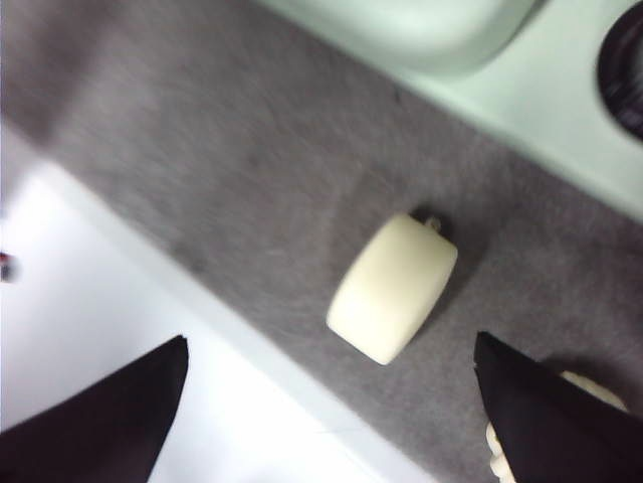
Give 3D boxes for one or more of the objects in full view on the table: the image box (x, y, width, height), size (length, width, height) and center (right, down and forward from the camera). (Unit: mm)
1. pale yellow block: [327, 214, 130, 150]; [56, 34, 40]; [32, 19, 194] mm

